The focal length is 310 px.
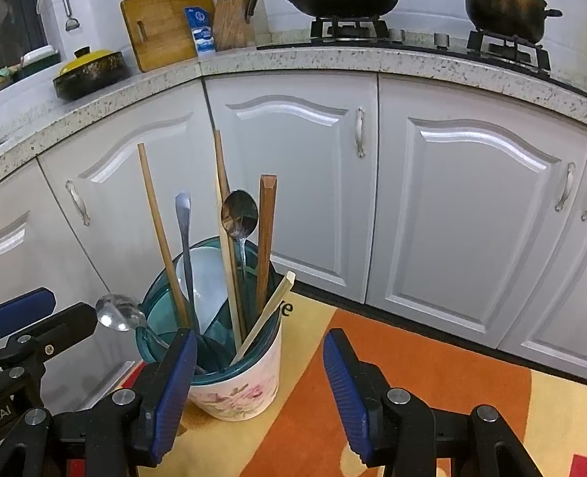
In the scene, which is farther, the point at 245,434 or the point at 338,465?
the point at 245,434

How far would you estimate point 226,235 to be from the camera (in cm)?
25.0

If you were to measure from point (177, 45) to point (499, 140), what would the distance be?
0.992 metres

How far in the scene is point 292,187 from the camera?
81.4 cm

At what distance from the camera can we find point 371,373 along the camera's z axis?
0.291ft

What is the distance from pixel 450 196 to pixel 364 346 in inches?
16.67

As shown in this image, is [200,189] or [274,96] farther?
[200,189]

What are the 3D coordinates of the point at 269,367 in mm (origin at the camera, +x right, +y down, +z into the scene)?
(-17, 100, 227)

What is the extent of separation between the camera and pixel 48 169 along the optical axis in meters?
0.440

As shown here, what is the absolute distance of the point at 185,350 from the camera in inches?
3.87

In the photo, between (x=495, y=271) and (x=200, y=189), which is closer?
(x=495, y=271)

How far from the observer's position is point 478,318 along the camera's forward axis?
0.728m

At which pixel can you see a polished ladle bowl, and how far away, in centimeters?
(117, 311), 21.6 centimeters

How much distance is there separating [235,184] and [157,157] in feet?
0.927

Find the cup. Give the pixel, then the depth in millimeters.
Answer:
(237,383), 202 millimeters

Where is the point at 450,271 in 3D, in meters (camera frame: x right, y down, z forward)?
(0.391, 0.074, 0.704)

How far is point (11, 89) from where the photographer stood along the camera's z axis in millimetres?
624

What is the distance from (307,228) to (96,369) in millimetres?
694

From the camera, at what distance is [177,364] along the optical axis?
8.8 centimetres

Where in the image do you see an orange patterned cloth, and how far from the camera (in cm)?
(457, 379), 27.9 cm
